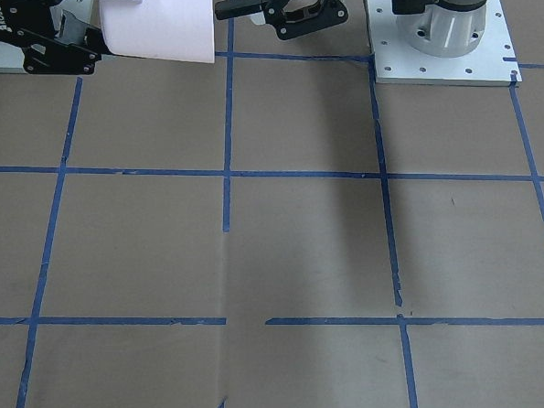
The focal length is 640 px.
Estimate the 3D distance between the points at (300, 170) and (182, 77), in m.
0.263
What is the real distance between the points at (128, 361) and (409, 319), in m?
0.377
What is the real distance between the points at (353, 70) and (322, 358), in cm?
51.1
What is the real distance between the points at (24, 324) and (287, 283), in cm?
35.3
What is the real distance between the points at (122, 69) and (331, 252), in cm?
47.5
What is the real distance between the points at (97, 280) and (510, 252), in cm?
59.0
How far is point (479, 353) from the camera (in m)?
0.847
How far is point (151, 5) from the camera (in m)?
0.477
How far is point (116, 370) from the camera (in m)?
0.814
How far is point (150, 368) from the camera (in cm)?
81.7
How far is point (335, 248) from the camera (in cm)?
91.1
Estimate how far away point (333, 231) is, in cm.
93.3
